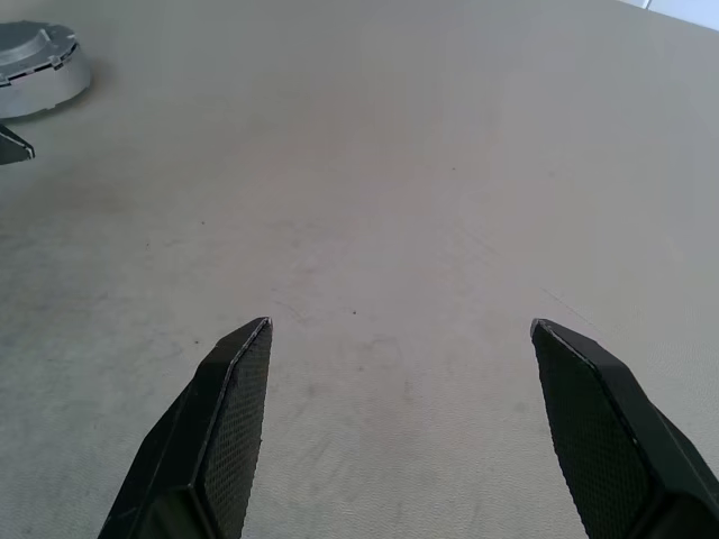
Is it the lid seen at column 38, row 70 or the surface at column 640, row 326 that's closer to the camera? The surface at column 640, row 326 is in front.
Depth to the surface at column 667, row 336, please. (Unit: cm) I'd say 20.4 cm.
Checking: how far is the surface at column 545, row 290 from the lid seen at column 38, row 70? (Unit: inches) It comes to 13.9 in.
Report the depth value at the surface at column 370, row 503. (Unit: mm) About 156 mm from the camera.
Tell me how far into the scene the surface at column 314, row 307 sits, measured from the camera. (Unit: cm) Close to 21.3 cm.
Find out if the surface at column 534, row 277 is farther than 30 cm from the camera nope
